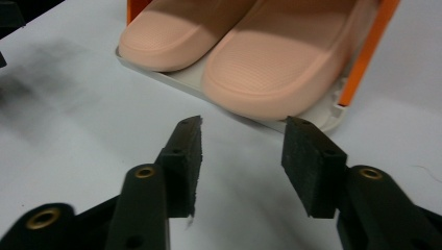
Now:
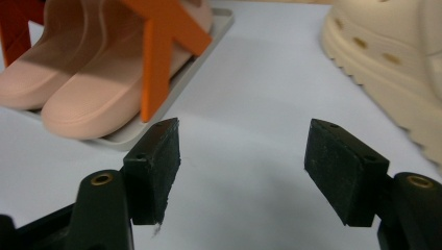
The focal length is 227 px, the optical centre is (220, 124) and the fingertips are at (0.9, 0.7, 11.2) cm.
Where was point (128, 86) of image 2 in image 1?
[328, 52]
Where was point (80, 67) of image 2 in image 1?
[232, 23]
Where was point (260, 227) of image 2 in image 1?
out of view
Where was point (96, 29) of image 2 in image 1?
out of view
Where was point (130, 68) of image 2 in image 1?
[317, 27]
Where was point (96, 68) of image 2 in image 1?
[261, 24]
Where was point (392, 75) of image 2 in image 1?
out of view
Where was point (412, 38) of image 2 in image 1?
out of view
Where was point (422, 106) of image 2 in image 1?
out of view
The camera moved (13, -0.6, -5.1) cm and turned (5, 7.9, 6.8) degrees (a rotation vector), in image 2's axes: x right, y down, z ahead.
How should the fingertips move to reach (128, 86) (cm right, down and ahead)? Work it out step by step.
In image 1: (328, 52)
Lens distortion: small
Corrected for the turn = (328, 52) rotated by (-5, -7.9, -6.8) degrees = (282, 67)
Parallax in x = 282 - 128 = 154 px
Pixels from centre = 282 - 220 = 62 px
Depth = (focal length * move right - pixels from centre * move ahead) / parallax = (227 * 13 - 62 * (-5.1)) / 154 = (2951 - (-316.2)) / 154 = 3267.2 / 154 = 21.2 cm
Right of the camera = (x - centre x) * depth / focal length = (128 - 220) * 21.2 / 227 = -8.6 cm
Down from the camera = (y - centre y) * depth / focal length = (86 - 124) * 21.2 / 227 = -3.5 cm
Offset = (right, down, depth) - fingertips = (-8.6, -3.5, 21.2) - (0.9, 0.7, 11.2) = (-9.5, -4.2, 10.0) cm
Between the fingers? no
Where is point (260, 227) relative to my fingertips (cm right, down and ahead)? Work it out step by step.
In image 1: out of view, so can't triangulate
Depth by eye ≈ 15.2 cm
Right of the camera = (x - centre x) * depth / focal length = (260 - 220) * 15.2 / 227 = 2.7 cm
Down from the camera = (y - centre y) * depth / focal length = (227 - 124) * 15.2 / 227 = 6.9 cm
Offset = (right, down, depth) - fingertips = (2.7, 6.9, 15.2) - (0.9, 0.7, 11.2) = (1.8, 6.2, 4.0) cm
Between the fingers? no
